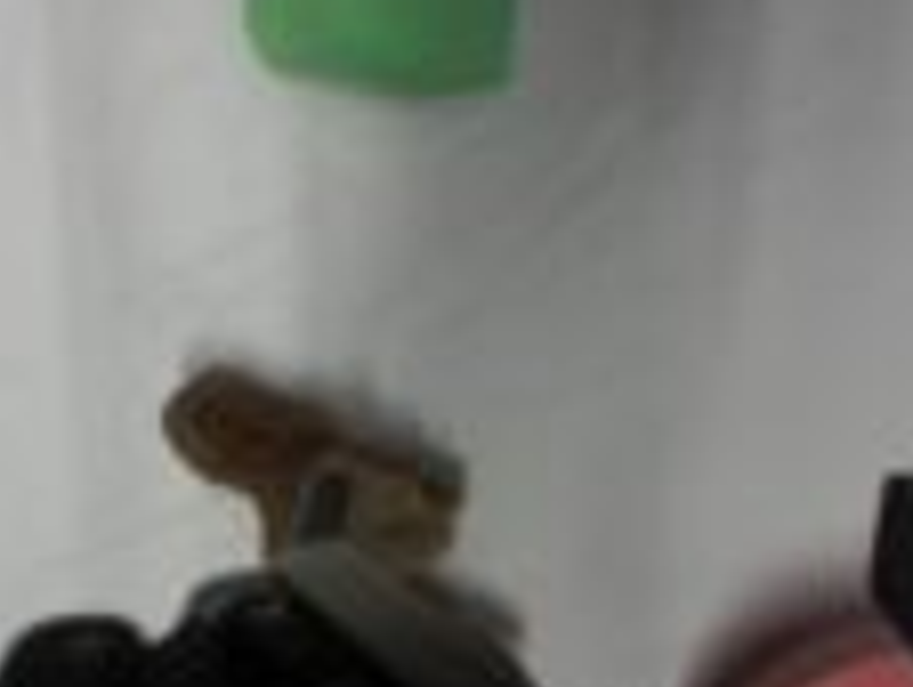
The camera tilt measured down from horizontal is 79°.
